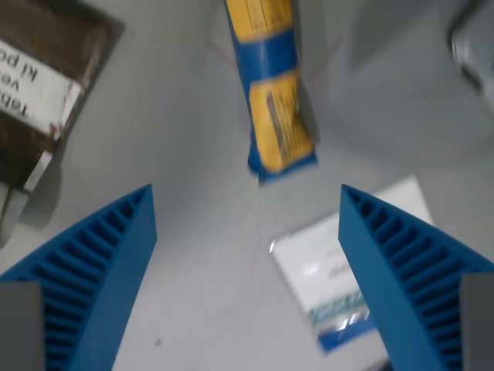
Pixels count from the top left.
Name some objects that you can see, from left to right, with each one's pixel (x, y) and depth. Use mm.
- black and silver object: [52, 52], 261 mm
- blue and yellow packet: [262, 32], 231 mm
- white plastic packet: [312, 261], 319 mm
- black and silver object: [471, 35], 247 mm

